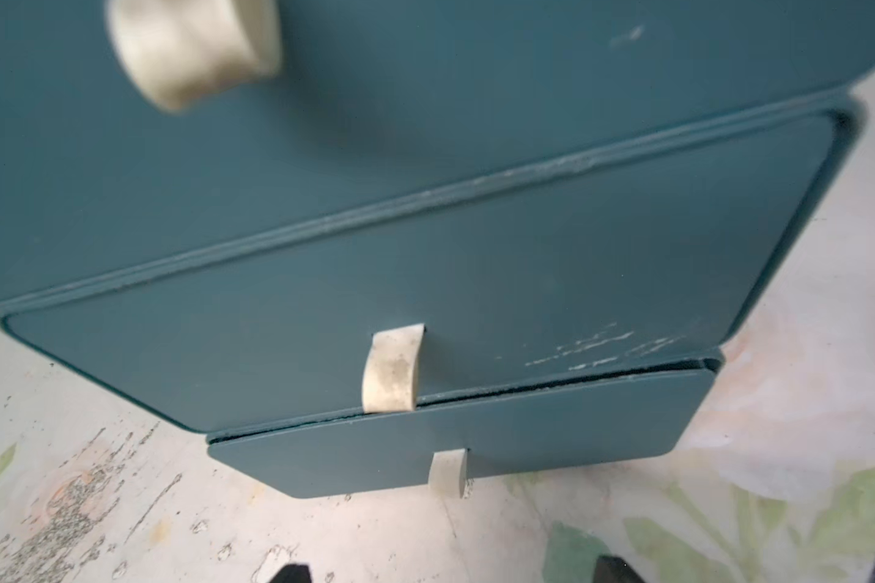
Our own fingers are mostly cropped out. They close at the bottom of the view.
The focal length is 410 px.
Prompt: Give the horizontal offset in the image from the fingertips to the drawer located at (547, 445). Give it in mm.
Response: Close to 43 mm to the right.

Prompt: how far forward along the gripper's pointing direction is the drawer relative to the finger tips
Give it in mm.
Response: 71 mm more.

